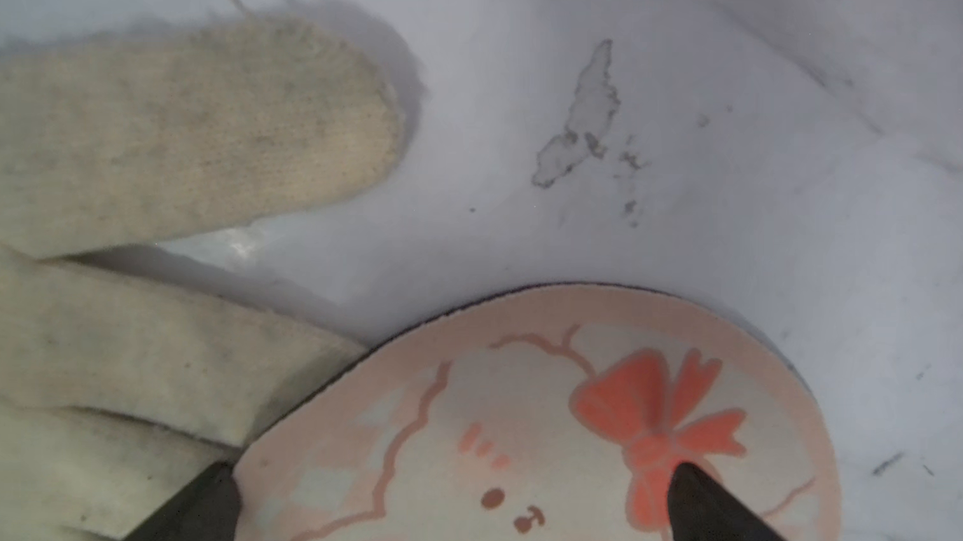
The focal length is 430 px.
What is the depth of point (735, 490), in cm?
10.9
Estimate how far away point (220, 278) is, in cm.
8.2
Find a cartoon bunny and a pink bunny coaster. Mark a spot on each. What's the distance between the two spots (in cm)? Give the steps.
Cartoon bunny: at (513, 534), depth ~ 10.5 cm
Pink bunny coaster: at (453, 498), depth ~ 10.0 cm
Gap across the image ~ 1.8 cm
Depth gap = 10.5 - 10.0 = 0.5 cm
Total distance = sqrt(gap across the image**2 + depth gap**2) = sqrt(1.8**2 + 0.5**2) = 1.9 cm
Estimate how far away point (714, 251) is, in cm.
9.2
